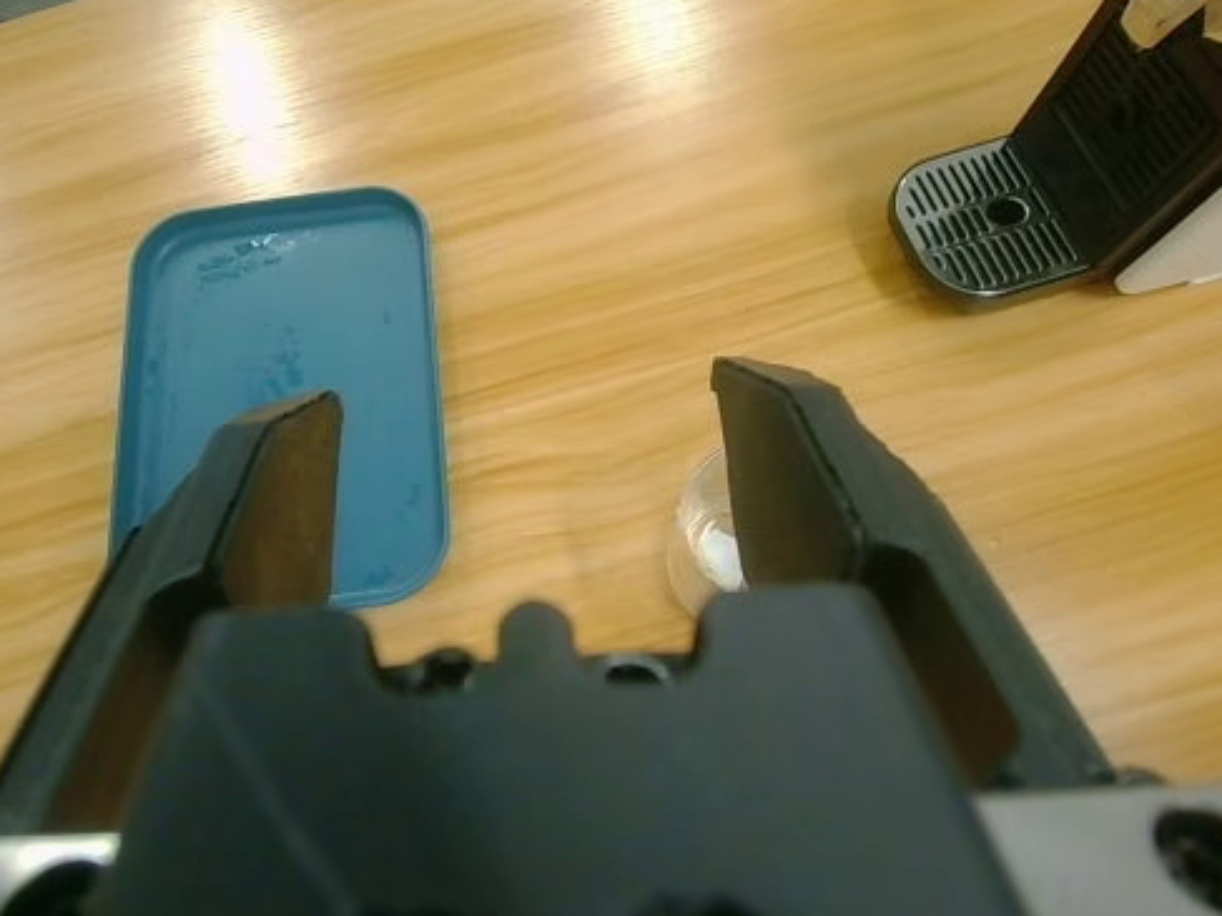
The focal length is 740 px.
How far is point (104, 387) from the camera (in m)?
0.41
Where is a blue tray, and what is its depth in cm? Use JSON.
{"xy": [284, 297], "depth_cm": 41.9}
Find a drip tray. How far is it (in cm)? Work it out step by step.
Position in the image: (974, 222)
Opposite edges: (936, 156), (1017, 292)
Size in the image = √((1017 − 936)² + (292 − 156)²) = 158 px
Actual size ≈ 8.2 cm
Distance = focal length × actual size / size in the image = 740 × 8.2 / 158 = 38.4 cm
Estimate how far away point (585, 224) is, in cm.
41.9
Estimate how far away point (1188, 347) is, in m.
0.37
